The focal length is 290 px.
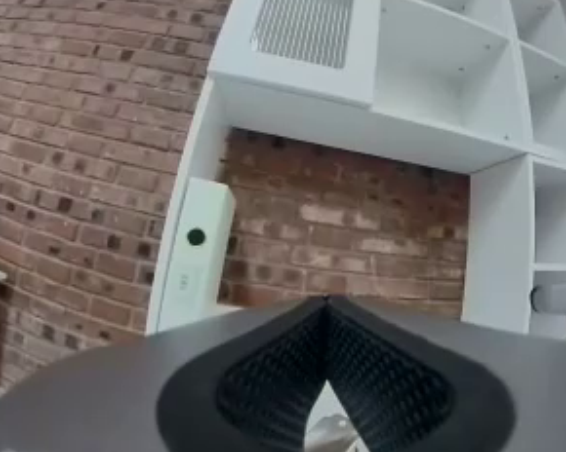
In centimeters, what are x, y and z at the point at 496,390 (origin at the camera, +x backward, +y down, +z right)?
(-5.1, 3.8, 4.3)

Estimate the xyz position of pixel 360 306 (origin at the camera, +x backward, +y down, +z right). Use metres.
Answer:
(-0.103, 0.029, 0.026)

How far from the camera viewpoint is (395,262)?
2.635ft

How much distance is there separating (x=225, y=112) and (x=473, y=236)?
0.72 m

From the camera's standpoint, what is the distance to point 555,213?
2.165ft

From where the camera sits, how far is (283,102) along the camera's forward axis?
20.67 inches

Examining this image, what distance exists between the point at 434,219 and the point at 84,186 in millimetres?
1001

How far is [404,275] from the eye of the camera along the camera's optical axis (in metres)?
0.81

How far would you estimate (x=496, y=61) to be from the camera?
0.59m

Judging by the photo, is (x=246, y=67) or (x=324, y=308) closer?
(x=324, y=308)

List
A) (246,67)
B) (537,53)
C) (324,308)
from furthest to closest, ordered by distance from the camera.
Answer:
1. (537,53)
2. (246,67)
3. (324,308)

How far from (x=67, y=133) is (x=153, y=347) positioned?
0.94 meters

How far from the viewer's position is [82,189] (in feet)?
2.46

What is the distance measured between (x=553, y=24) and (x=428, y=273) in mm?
984

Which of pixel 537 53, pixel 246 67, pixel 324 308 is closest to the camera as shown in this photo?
pixel 324 308

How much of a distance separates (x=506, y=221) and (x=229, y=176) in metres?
0.71

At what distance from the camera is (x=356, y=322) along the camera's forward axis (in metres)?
0.10

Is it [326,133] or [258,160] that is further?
[258,160]

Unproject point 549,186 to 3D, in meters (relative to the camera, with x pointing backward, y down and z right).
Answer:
(-0.643, -0.077, 0.761)

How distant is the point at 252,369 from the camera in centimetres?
8.0

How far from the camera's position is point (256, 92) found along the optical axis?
50.2 centimetres

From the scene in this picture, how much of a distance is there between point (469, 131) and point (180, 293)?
601 millimetres
